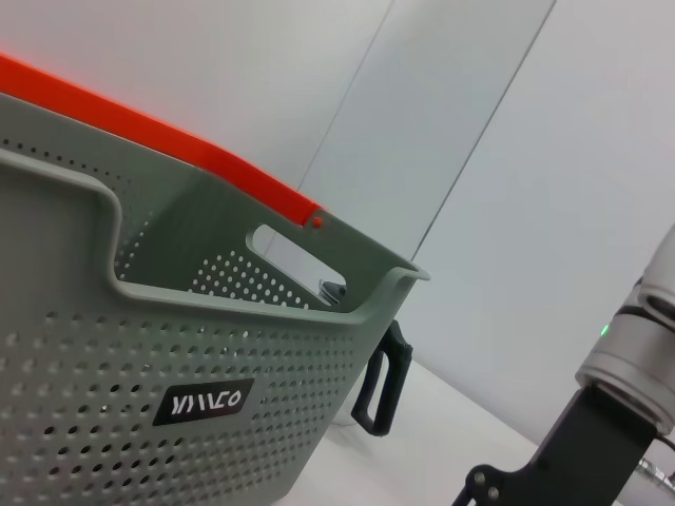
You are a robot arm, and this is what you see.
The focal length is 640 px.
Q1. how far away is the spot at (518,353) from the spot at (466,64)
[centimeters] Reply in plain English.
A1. They're about 41.0 cm apart.

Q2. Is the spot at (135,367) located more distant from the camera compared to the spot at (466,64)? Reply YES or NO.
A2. NO

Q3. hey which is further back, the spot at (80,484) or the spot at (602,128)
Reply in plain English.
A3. That's the spot at (602,128).

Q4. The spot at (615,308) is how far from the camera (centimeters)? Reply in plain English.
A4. About 86.6 cm from the camera.

